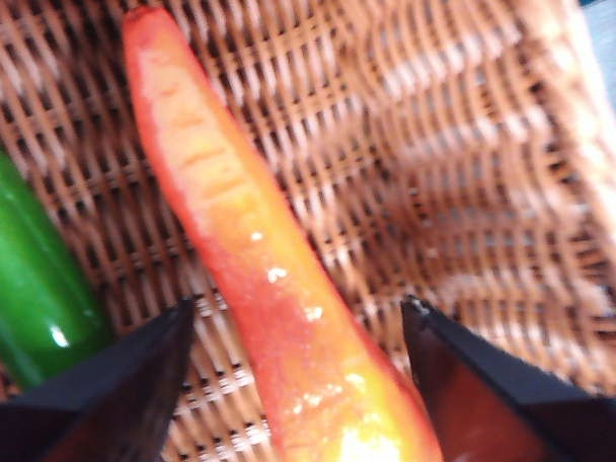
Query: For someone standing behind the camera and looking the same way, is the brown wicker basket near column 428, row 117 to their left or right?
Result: right
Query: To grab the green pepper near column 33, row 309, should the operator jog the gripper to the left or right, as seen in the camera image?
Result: left
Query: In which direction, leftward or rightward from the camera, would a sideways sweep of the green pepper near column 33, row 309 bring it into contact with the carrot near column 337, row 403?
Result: rightward
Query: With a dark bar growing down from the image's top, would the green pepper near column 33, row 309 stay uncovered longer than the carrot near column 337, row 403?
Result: no
